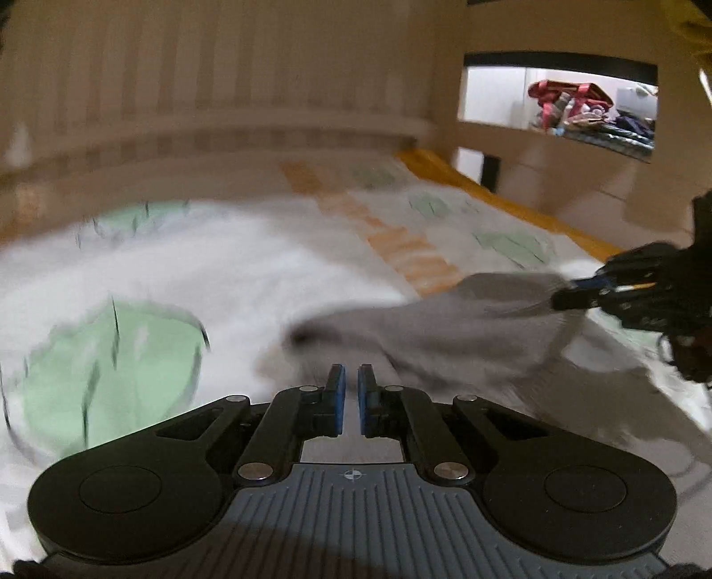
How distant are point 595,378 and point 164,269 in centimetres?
53.8

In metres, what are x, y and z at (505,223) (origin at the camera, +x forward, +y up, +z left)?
(0.650, 0.164, -0.332)

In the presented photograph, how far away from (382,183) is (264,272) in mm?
581

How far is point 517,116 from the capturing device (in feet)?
4.358

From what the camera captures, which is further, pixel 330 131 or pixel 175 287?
pixel 330 131

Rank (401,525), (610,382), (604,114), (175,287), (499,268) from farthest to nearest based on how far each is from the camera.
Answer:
(604,114), (499,268), (175,287), (610,382), (401,525)

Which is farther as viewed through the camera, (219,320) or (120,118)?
(120,118)

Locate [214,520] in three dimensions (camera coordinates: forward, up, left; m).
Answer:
(0.044, -0.039, 0.024)

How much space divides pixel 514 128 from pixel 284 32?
30.89 inches

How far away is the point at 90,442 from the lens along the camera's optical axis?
0.558ft

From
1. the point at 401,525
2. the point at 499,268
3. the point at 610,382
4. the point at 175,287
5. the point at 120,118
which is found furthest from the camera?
the point at 120,118

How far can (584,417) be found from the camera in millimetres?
214

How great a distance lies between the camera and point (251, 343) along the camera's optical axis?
301 mm

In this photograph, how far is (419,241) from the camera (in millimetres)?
535

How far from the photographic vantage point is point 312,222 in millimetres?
566

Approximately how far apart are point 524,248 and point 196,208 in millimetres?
638

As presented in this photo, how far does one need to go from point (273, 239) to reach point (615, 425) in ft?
1.656

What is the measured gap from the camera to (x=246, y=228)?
521mm

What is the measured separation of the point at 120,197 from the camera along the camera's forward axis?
653 millimetres

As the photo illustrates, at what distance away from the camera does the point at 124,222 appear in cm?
52.3

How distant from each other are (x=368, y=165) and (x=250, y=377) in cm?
89.3

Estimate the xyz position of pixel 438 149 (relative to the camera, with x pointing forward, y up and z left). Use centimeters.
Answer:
(114.0, 57.1, -32.7)
